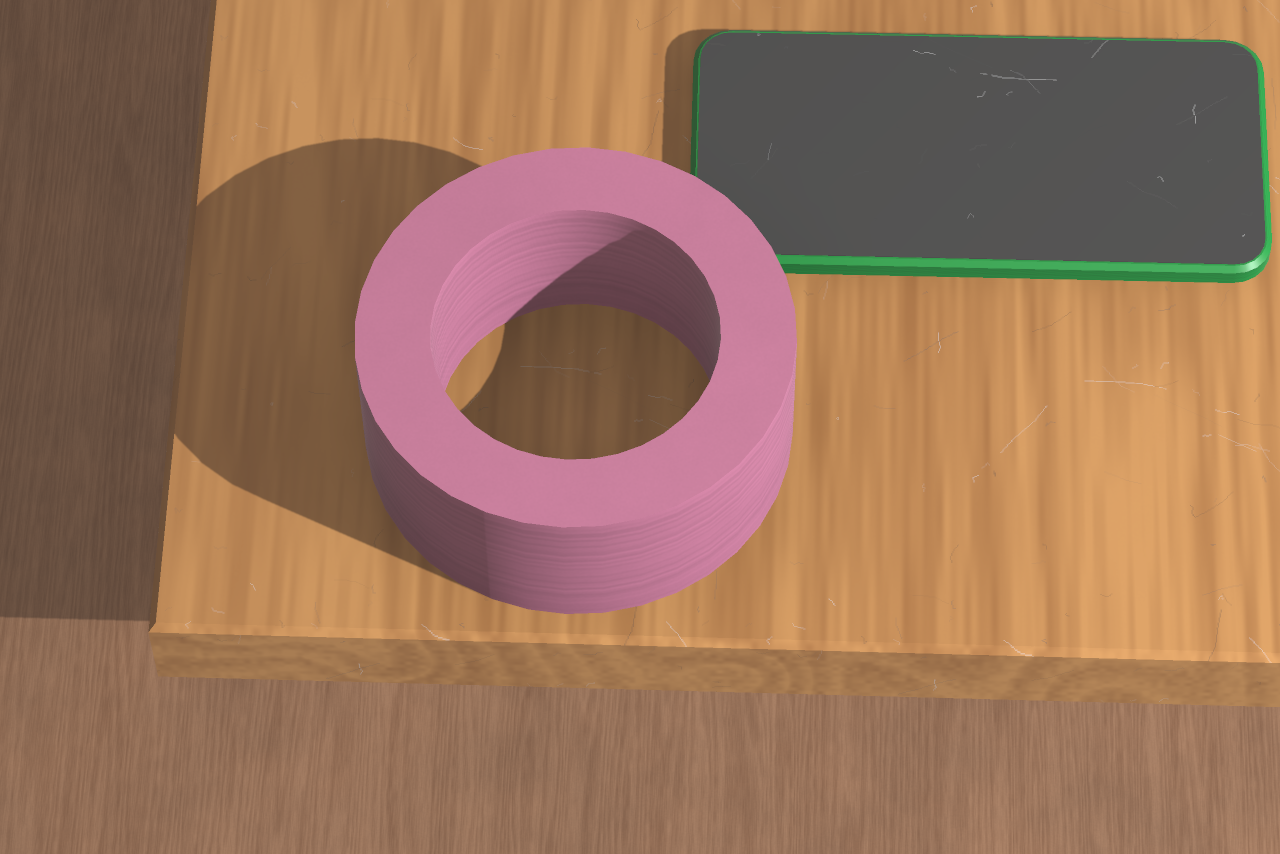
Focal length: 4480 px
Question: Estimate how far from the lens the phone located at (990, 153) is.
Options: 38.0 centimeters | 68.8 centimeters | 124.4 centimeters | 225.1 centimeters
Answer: 124.4 centimeters

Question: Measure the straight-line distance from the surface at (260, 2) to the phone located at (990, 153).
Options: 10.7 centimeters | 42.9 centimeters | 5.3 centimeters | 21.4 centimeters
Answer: 21.4 centimeters

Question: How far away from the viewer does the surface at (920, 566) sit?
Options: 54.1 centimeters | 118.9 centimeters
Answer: 118.9 centimeters

